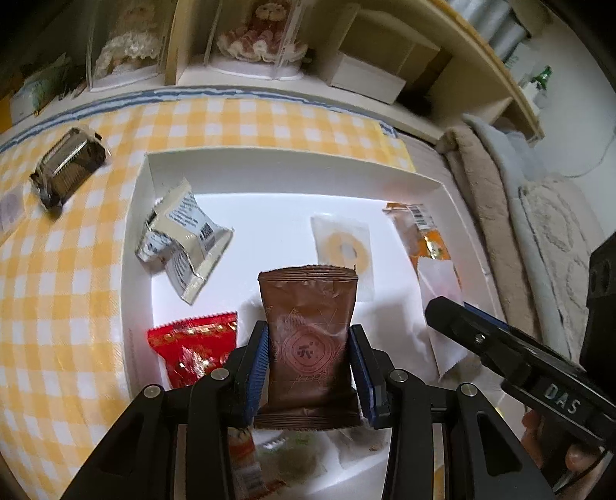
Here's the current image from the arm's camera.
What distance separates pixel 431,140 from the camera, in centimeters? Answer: about 39.9 cm
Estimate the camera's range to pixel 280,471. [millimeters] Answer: about 118 mm
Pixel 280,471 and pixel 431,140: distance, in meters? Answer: about 0.543 m
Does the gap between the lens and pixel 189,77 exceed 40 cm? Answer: no
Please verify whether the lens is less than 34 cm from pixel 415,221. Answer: yes
